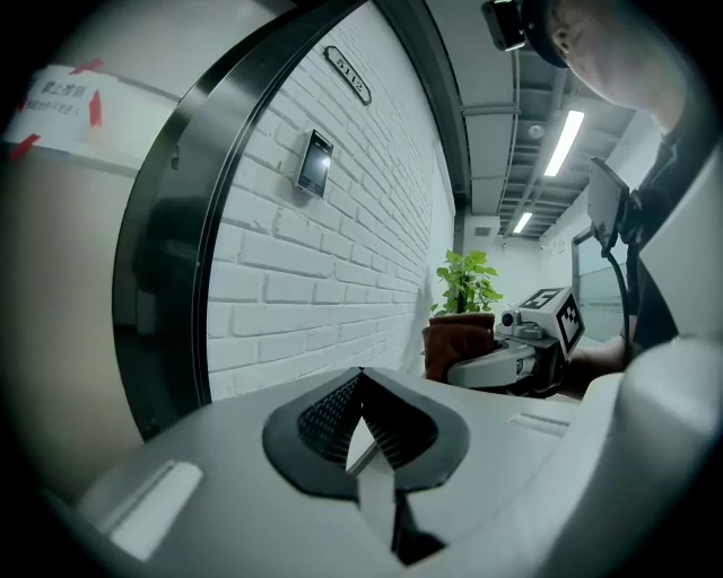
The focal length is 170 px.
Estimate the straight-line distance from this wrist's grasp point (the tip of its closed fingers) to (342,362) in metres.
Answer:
0.486

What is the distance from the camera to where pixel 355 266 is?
0.542 m

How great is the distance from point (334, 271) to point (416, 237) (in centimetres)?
78.1

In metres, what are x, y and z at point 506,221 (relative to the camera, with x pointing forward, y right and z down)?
(3.641, 3.908, -1.785)

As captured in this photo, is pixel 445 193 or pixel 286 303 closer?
pixel 286 303

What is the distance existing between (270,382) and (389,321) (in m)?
0.618

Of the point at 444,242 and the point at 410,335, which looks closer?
the point at 410,335

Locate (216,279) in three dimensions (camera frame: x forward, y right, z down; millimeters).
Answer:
(227, -236, -13)

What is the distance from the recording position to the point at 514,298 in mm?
3443

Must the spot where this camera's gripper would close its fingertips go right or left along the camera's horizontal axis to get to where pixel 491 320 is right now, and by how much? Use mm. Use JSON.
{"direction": "right", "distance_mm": 122}

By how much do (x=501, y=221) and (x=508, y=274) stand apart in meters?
1.483

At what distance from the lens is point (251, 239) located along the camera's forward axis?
0.268m

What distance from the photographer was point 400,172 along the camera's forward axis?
755 millimetres

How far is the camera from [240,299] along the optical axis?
0.865 feet

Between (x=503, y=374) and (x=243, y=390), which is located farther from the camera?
(x=243, y=390)

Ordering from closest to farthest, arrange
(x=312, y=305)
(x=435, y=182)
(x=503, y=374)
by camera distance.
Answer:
(x=503, y=374)
(x=312, y=305)
(x=435, y=182)

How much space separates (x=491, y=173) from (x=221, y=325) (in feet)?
11.031

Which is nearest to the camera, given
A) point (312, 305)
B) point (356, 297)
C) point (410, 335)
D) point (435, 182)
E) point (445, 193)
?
point (312, 305)

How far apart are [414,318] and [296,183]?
1.169m

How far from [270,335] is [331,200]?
1.180 ft

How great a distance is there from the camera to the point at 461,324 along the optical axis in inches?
6.00

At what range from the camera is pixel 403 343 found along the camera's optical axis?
111.8cm

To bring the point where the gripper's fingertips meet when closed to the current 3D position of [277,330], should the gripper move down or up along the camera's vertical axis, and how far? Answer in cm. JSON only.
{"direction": "down", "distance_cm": 3.7}

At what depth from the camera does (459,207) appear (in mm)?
3407

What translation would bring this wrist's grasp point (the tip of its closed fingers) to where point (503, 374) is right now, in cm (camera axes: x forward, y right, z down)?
(2.1, 13.2, 3.3)

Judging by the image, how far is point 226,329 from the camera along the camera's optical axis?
0.246m

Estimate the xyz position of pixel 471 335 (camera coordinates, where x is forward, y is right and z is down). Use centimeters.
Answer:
(14.6, 10.6, 4.7)
